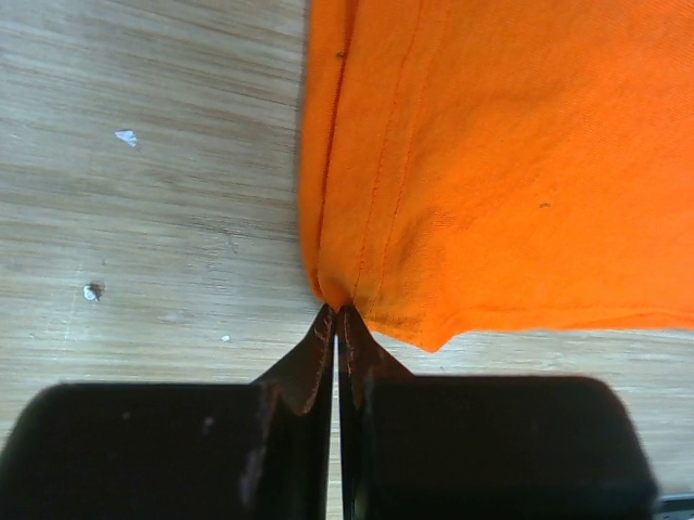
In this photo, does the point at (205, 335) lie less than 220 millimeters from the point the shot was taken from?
Yes.
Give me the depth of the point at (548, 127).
12 centimeters.
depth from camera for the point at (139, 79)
9 centimeters.
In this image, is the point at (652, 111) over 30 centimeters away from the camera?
No.
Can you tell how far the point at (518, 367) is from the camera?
20 centimeters.
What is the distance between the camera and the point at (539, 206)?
14 centimeters.
